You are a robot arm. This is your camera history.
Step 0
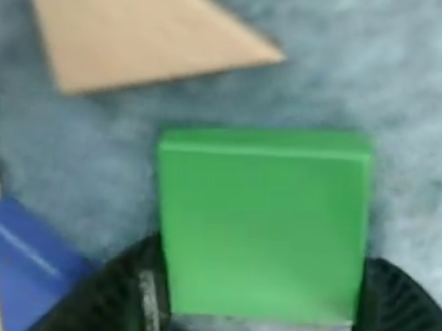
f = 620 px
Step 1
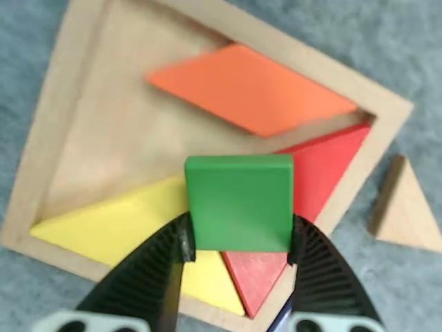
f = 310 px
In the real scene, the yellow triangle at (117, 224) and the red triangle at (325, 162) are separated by 8 cm, point to point.
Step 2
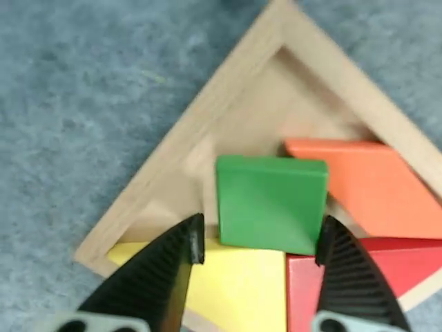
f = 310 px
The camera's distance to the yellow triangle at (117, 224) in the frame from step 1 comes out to 12 cm.
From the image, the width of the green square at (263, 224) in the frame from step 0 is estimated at 3 cm.
